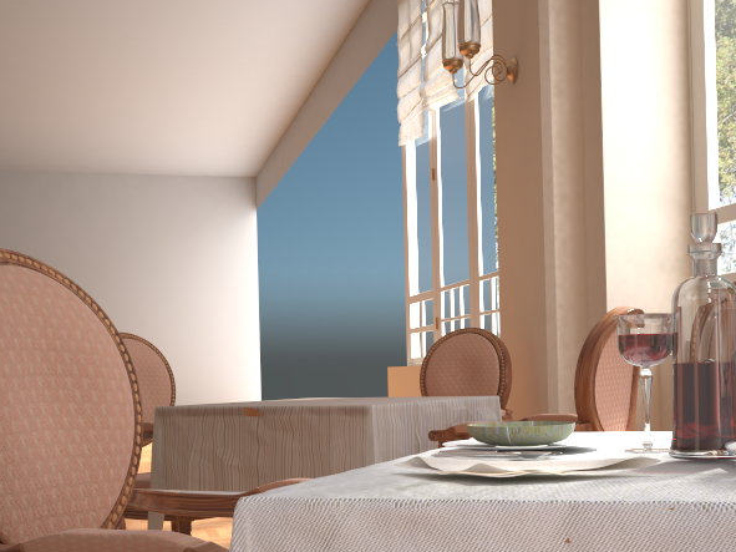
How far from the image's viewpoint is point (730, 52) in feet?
12.4

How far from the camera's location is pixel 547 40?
416 centimetres

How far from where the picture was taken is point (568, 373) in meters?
4.06

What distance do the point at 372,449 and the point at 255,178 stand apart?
621 inches

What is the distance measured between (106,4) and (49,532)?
9261mm

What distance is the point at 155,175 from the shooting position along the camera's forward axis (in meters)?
18.2

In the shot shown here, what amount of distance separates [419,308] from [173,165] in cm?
1021

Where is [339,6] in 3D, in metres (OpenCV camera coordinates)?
(-0.24, -2.37, 10.06)

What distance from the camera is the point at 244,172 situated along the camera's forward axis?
18.1m

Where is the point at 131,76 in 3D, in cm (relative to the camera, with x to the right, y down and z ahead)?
(-252, -212, 1233)

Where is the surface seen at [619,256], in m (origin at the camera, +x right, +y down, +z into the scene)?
(0.91, -0.07, 3.94)

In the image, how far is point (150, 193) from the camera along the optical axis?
713 inches

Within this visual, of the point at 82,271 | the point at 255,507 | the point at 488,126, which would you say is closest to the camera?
the point at 255,507

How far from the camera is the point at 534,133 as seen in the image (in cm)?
422

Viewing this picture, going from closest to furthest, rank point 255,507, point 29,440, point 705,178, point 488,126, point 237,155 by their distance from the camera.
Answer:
point 255,507
point 29,440
point 705,178
point 488,126
point 237,155

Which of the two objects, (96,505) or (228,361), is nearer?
(96,505)

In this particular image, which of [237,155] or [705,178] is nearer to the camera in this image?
[705,178]

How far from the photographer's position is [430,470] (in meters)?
0.90

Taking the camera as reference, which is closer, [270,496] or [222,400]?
[270,496]

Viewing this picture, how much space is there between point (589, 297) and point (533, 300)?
0.80 ft

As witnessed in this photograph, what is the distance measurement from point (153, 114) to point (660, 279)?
35.8 feet

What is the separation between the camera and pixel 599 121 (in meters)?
3.99

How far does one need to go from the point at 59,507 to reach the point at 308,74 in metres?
11.2
